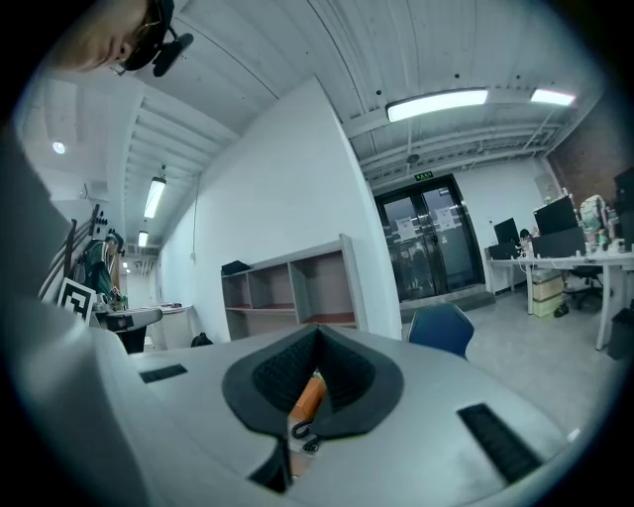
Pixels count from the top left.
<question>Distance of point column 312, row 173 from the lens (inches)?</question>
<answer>Roughly 30.9 inches.</answer>
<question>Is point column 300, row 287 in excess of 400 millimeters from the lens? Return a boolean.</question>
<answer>True</answer>
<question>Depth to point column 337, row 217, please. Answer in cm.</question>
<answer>Roughly 69.9 centimeters.</answer>
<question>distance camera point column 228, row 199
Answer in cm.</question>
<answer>Roughly 118.7 centimeters.</answer>
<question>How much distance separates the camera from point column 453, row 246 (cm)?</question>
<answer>Roughly 241.4 centimeters.</answer>
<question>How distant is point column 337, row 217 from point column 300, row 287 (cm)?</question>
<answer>Roughly 37.2 centimeters.</answer>
